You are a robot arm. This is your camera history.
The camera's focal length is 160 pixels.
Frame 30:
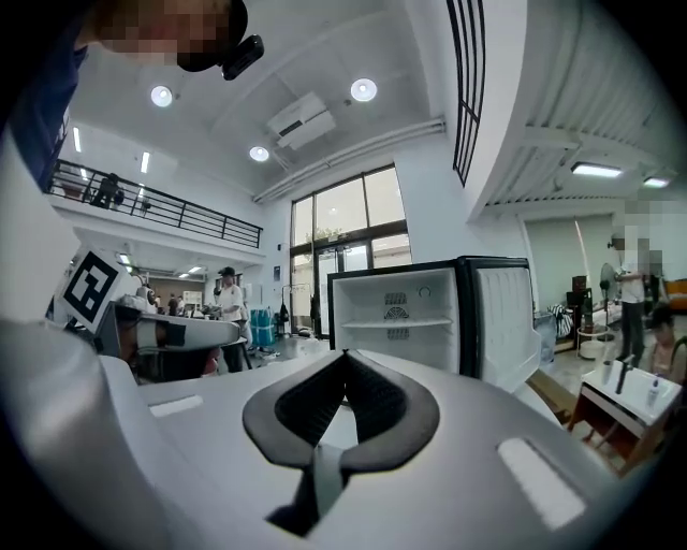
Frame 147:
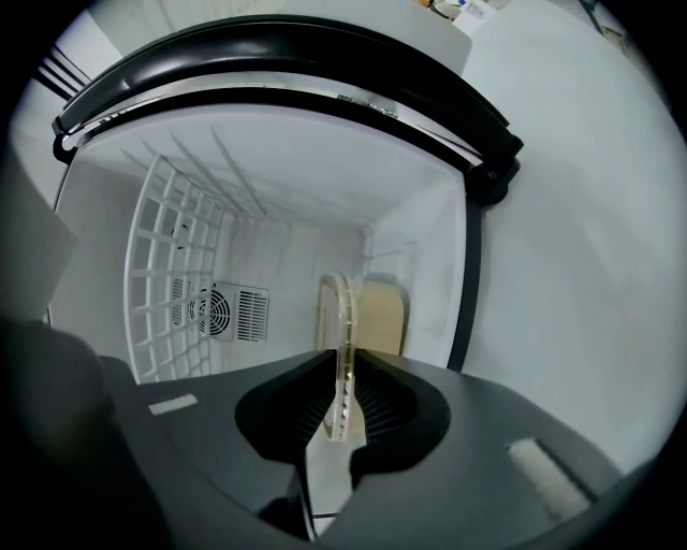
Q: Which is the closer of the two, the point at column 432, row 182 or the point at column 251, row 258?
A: The point at column 432, row 182
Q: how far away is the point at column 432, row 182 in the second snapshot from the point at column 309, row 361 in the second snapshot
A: 0.5 feet
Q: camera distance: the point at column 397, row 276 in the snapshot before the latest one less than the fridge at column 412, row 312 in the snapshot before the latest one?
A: Yes
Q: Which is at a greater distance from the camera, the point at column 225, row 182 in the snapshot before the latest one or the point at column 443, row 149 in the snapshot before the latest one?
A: The point at column 225, row 182 in the snapshot before the latest one
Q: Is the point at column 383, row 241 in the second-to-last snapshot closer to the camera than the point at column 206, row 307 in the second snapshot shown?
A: No
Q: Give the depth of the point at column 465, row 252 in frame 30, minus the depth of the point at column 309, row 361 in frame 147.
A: 8.0 feet
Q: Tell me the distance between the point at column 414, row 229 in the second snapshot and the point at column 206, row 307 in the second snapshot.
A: 1.0 feet
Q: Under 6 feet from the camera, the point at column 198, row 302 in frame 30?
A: No
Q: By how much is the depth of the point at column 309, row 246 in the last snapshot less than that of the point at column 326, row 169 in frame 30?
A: 12.1 feet
